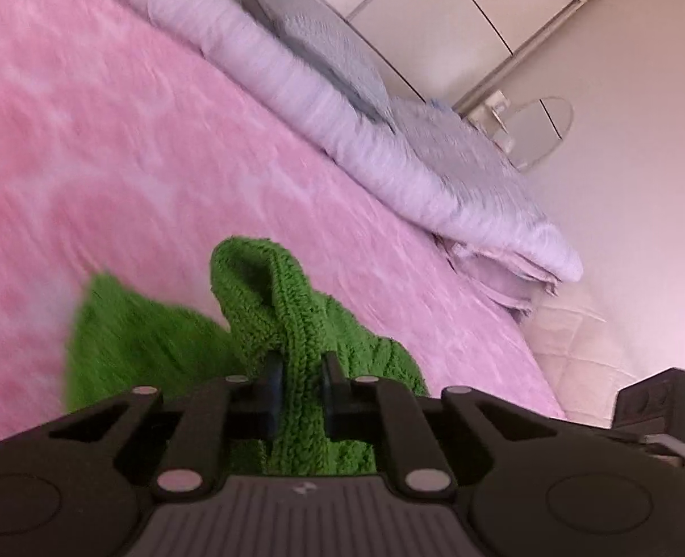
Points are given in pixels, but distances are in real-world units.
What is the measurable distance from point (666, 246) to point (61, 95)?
170.6 centimetres

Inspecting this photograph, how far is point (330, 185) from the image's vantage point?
28.53 inches

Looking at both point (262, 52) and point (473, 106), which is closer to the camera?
point (262, 52)

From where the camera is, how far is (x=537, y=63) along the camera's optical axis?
2.03 m

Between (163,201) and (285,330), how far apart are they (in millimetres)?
247

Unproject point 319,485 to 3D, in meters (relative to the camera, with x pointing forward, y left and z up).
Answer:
(0.062, 0.003, -0.033)

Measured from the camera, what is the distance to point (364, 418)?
10.1 cm

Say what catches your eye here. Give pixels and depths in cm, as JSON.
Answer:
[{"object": "rolled lilac quilt", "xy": [367, 127], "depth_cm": 80.7}]

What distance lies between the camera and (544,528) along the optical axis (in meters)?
0.05

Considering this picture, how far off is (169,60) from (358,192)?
0.43 m

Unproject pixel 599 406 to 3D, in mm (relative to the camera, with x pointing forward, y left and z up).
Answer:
(996, -719, -357)

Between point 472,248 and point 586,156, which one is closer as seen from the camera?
point 472,248

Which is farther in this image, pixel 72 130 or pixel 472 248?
pixel 472 248

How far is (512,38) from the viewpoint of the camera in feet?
6.82

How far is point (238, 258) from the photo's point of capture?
0.585 ft

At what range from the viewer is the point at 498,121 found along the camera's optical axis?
202.6 cm

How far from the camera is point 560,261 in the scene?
1124 mm

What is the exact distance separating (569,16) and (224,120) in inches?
98.96
